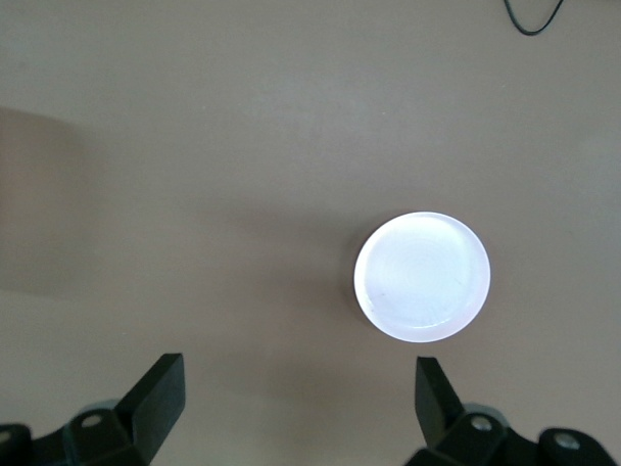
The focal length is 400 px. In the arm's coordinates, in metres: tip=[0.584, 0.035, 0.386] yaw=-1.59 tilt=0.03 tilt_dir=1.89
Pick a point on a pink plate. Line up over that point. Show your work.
Pink plate: at (421, 278)
Spot straight below the gripper: (327, 229)
Offset right in the picture ≈ 0.130 m
Offset up in the picture ≈ -0.070 m
Picture right, in the arm's axes = (cos(yaw), sin(yaw)) = (cos(-1.59), sin(-1.59)) = (-0.019, -1.000)
Picture up, in the arm's axes = (-sin(yaw), cos(yaw)) = (1.000, -0.019)
Move = offset right * picture right + offset up * picture up = 0.130 * (-0.019, -1.000) + (-0.070) * (1.000, -0.019) = (-0.072, -0.129) m
Target = tip + move = (0.584, 0.035) + (-0.072, -0.129) = (0.512, -0.094) m
Length of the move = sqrt((-0.072)^2 + (-0.129)^2) = 0.148 m
Lined up to begin with (within 0.02 m)? 0.148 >= 0.02, so no
